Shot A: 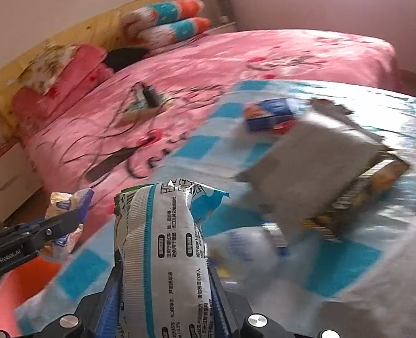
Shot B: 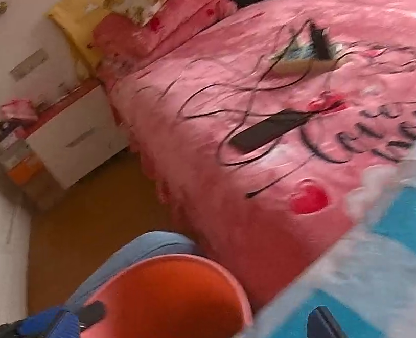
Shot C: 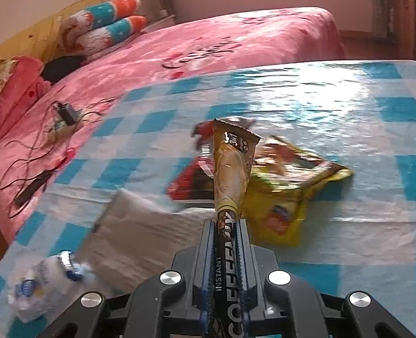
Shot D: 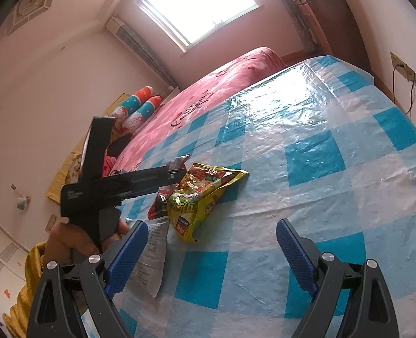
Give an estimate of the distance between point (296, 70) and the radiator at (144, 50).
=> 305.3 cm
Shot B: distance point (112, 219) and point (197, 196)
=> 97.5 cm
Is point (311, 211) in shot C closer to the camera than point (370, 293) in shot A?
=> no
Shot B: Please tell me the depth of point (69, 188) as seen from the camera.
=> 181.0 cm
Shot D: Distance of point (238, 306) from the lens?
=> 10.3 cm
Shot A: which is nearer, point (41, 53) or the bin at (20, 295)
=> the bin at (20, 295)
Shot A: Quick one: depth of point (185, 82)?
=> 95.6 cm
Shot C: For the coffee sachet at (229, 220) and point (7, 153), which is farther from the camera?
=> point (7, 153)
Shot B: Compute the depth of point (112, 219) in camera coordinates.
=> 140.2 cm
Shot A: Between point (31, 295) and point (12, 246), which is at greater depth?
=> point (31, 295)
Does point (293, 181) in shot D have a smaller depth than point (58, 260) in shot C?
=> yes
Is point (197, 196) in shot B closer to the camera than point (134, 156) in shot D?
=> yes
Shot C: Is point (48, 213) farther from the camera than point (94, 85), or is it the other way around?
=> point (94, 85)
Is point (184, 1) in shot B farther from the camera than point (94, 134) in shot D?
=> yes
